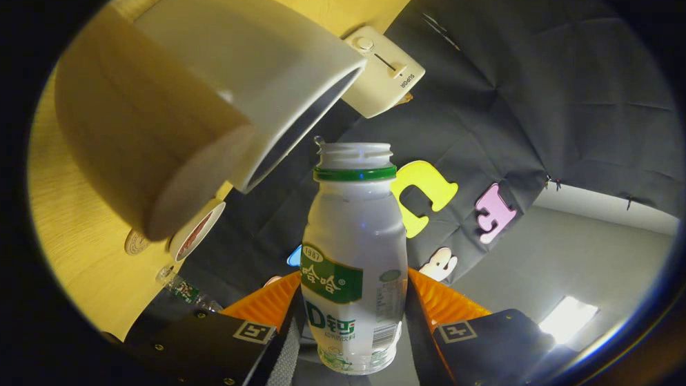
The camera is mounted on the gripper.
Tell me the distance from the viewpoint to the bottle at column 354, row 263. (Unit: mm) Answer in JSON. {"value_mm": 91}
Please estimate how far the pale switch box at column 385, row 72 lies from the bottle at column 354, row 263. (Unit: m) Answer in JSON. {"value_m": 0.385}
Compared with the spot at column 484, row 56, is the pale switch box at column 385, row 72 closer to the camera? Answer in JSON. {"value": true}
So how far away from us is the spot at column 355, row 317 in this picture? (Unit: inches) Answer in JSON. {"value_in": 3.8}
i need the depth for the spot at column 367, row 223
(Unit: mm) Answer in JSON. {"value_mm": 93}
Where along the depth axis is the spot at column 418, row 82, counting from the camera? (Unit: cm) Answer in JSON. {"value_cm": 74.4}
